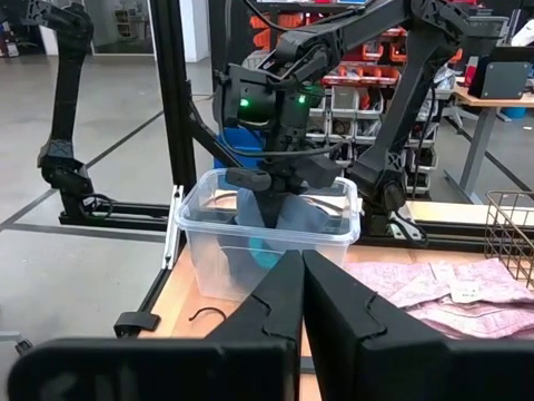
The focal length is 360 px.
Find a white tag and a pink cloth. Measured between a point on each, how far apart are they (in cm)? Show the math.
White tag: pixel (464, 289), depth ≈ 49.6 cm
Pink cloth: pixel (505, 313), depth ≈ 44.2 cm
Gap in the image plane ≈ 2.8 cm
Depth gap = 49.6 - 44.2 = 5.4 cm
Distance = √(gap in the image plane² + depth gap²) = √(2.8² + 5.4²) = 6.1 cm
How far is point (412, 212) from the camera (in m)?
0.76
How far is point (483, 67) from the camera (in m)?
1.92
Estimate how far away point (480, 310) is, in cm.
46.4
